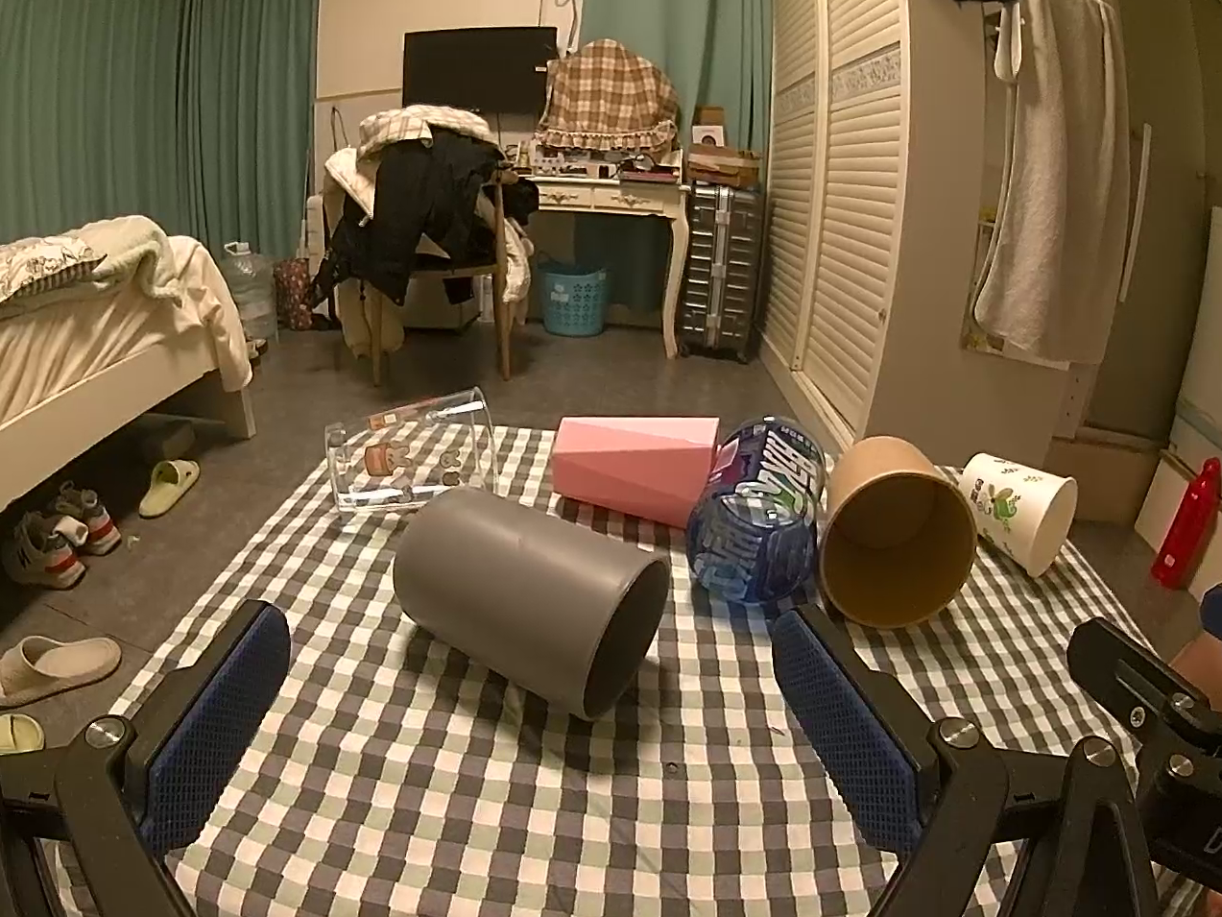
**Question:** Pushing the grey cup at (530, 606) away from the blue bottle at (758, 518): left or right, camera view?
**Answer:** Left.

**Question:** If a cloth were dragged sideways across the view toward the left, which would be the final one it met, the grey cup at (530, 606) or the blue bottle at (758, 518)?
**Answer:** The grey cup.

